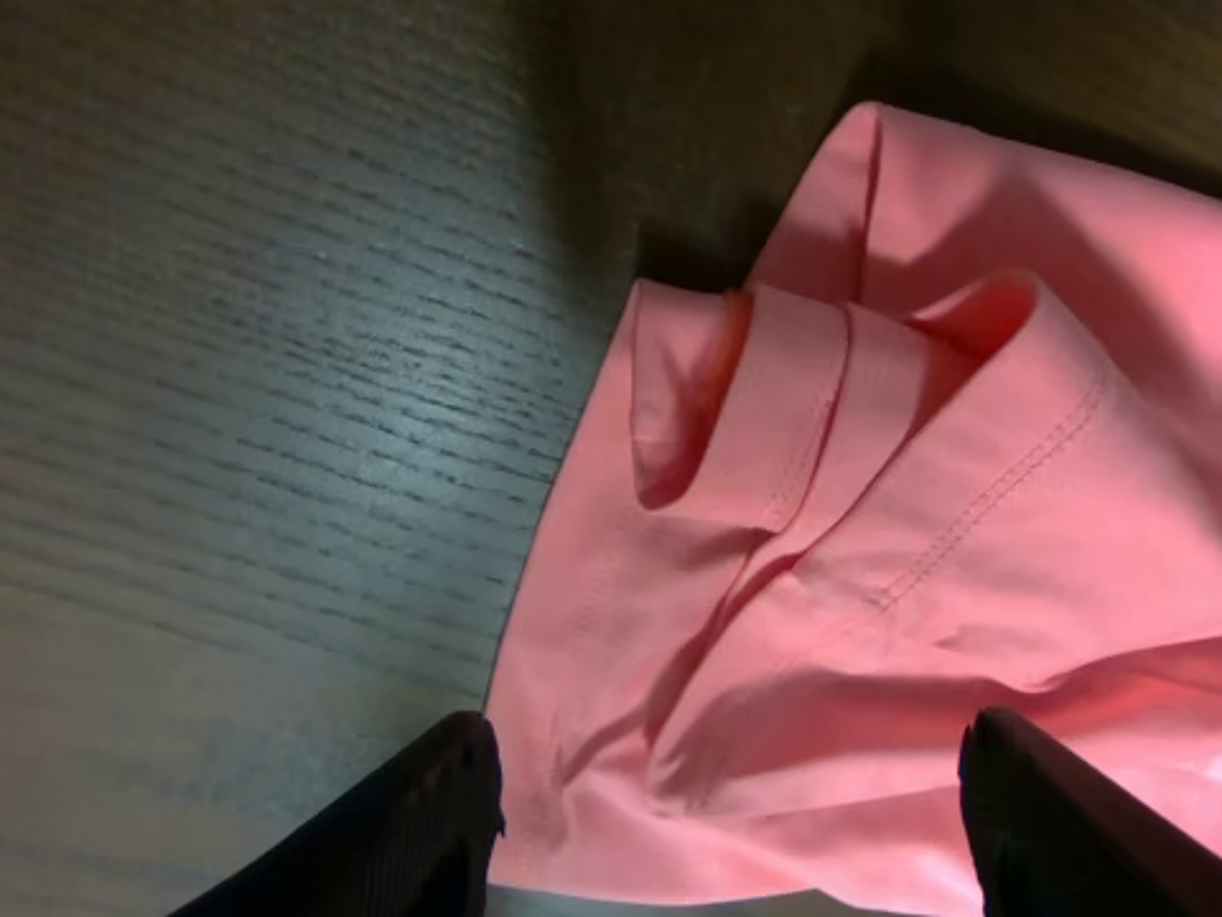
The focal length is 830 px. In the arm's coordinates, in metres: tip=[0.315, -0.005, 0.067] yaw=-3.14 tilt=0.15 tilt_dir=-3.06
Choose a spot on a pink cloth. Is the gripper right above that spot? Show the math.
Pink cloth: pixel (1078, 462)
Spot straight below the gripper: (678, 512)
Error right in the picture ≈ 0.070 m
Error up in the picture ≈ 0.009 m
Picture right, in the arm's axes = (cos(yaw), sin(yaw)) = (cos(-3.14), sin(-3.14)) = (-1.000, -0.002)
Picture up, in the arm's axes = (-sin(yaw), cos(yaw)) = (0.002, -1.000)
Move = error right × picture right + error up × picture up = 0.070 × (-1.000, -0.002) + 0.009 × (0.002, -1.000) = (-0.070, -0.009) m
New position = tip + move = (0.315, -0.005) + (-0.070, -0.009) = (0.245, -0.014) m
Length of the move = √((-0.070)² + (-0.009)²) = 0.071 m
Lined up (within 0.02 m)? 0.071 ≥ 0.02, so no
